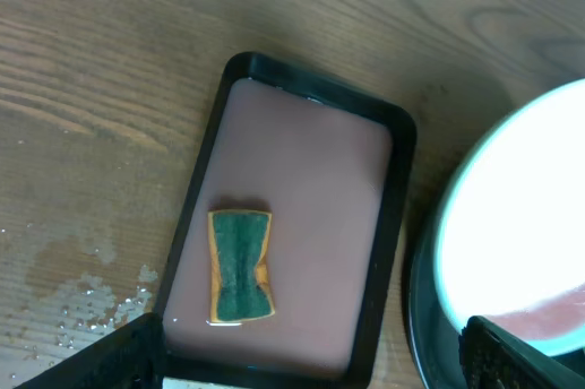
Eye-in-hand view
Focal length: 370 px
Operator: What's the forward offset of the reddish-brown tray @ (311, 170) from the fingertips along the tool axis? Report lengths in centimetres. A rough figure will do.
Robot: 26 cm
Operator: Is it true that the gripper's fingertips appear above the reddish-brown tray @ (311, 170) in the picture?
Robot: no
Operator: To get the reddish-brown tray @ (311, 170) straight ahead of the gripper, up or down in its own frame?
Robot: down
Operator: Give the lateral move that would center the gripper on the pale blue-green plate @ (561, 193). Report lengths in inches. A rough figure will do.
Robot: 7 in to the right
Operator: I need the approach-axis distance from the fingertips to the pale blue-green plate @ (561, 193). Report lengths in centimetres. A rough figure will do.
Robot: 15 cm
